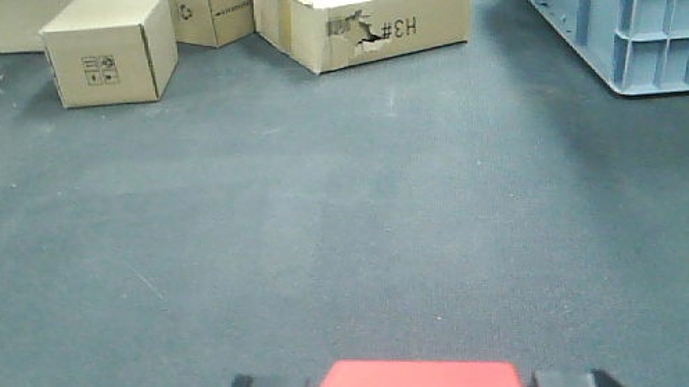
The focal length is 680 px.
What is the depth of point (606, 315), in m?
0.481
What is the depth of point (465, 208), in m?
0.611
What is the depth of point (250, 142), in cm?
74.6
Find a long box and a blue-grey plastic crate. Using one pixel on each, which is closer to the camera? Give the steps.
Long box: pixel (333, 18), depth ≈ 88.9 cm
Blue-grey plastic crate: pixel (671, 6), depth ≈ 73.3 cm
Compare the depths: 73.3 < 88.9
Closer: blue-grey plastic crate
